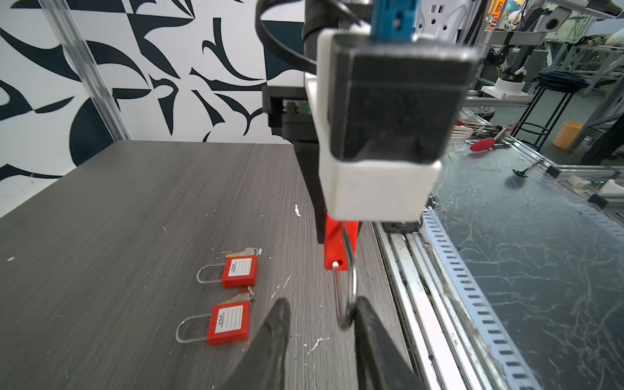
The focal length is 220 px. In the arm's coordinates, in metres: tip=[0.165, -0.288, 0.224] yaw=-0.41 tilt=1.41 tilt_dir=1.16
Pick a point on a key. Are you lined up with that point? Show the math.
Key: at (241, 297)
Where the gripper would land, going straight down: (318, 312)
Error right in the picture ≈ -0.110 m
Error up in the picture ≈ 0.121 m
Picture right, in the arm's axes = (cos(yaw), sin(yaw)) = (cos(-0.41), sin(-0.41)) = (0.917, -0.399)
Picture up, in the arm's axes = (-sin(yaw), cos(yaw)) = (0.399, 0.917)
Move = error right × picture right + error up × picture up = -0.110 × (0.917, -0.399) + 0.121 × (0.399, 0.917) = (-0.053, 0.155) m
Goal = tip + move = (0.165, -0.288) + (-0.053, 0.155) = (0.112, -0.133) m
Distance to move = √((-0.053)² + 0.155²) = 0.164 m
Lined up (within 0.02 m)? 0.164 ≥ 0.02, so no
